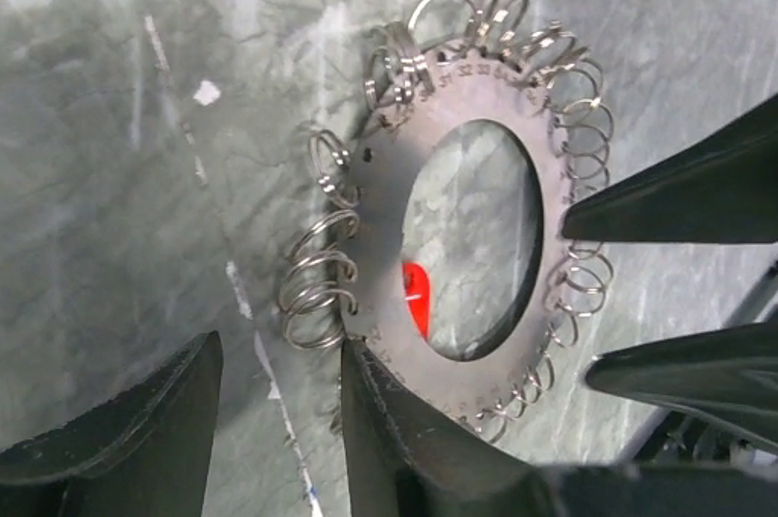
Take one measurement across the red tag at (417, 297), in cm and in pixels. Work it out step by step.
Physical size ≈ 2.1 cm
Edge pixels: (417, 265), (417, 327)
Size in the image = 327 - 265 = 62 px
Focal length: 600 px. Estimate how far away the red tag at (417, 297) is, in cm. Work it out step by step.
Distance from the camera = focal length * physical size / size in the image = 600 * 2.1 / 62 = 20.3 cm
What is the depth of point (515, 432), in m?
0.261
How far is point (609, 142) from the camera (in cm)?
27.1
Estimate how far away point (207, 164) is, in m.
0.149
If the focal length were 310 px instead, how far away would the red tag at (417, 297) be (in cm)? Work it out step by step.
Distance from the camera = focal length * physical size / size in the image = 310 * 2.1 / 62 = 10.5 cm
